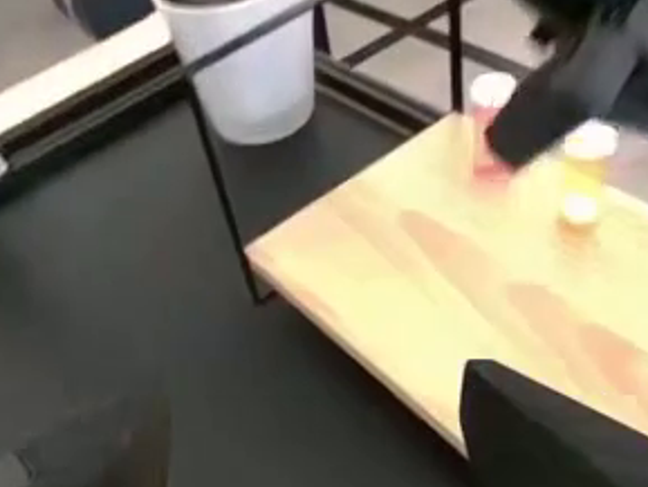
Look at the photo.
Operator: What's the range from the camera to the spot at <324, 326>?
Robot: About 429 millimeters from the camera.
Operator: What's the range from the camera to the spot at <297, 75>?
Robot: About 609 millimeters from the camera.
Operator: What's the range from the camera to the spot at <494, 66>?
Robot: About 2212 millimeters from the camera.
